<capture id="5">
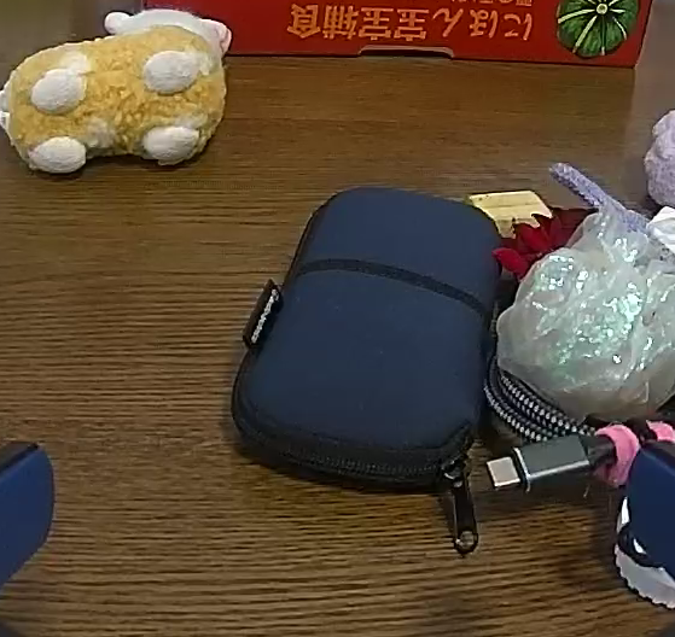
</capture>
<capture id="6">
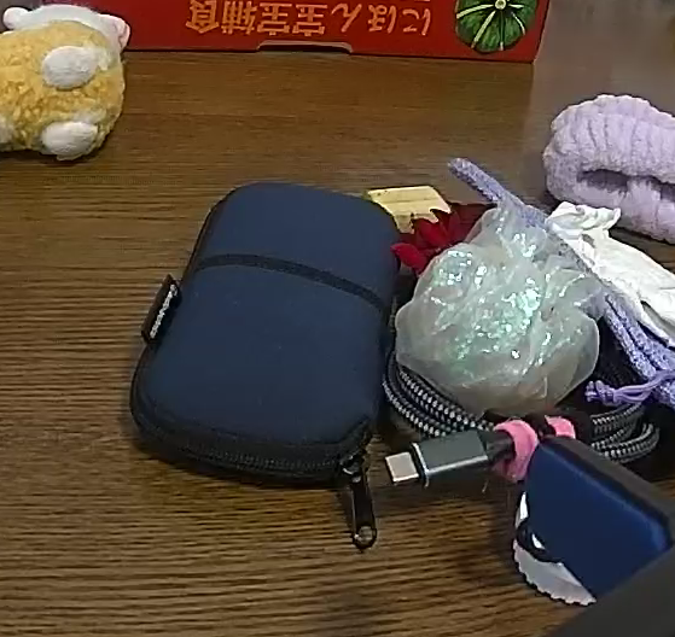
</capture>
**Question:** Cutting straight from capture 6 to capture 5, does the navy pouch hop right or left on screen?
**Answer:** right

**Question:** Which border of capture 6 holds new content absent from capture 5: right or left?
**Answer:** right

